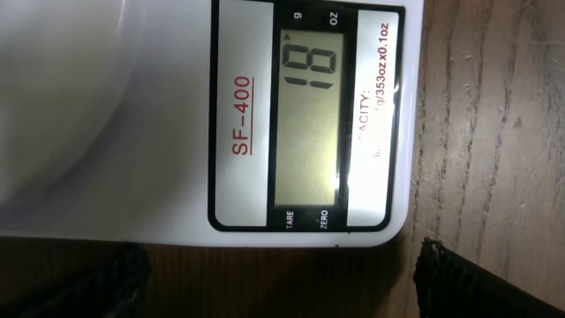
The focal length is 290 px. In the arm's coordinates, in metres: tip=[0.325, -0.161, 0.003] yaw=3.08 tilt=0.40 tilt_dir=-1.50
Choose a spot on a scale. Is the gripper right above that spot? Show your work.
Scale: at (105, 115)
Going straight down, the gripper lands at: (283, 248)
Gap right in the image ≈ -0.048 m
Gap up in the image ≈ 0.047 m
Image right, in the arm's axes = (cos(yaw), sin(yaw)) = (cos(3.08), sin(3.08)) = (-0.998, 0.062)
Image up, in the arm's axes = (-sin(yaw), cos(yaw)) = (-0.062, -0.998)
Move = gap right × image right + gap up × image up = -0.048 × (-0.998, 0.062) + 0.047 × (-0.062, -0.998) = (0.045, -0.050) m
New position = tip + move = (0.325, -0.161) + (0.045, -0.050) = (0.370, -0.211) m
Length of the move = √(0.045² + (-0.050)²) = 0.067 m
Lined up (within 0.02 m)? 0.067 ≥ 0.02, so no
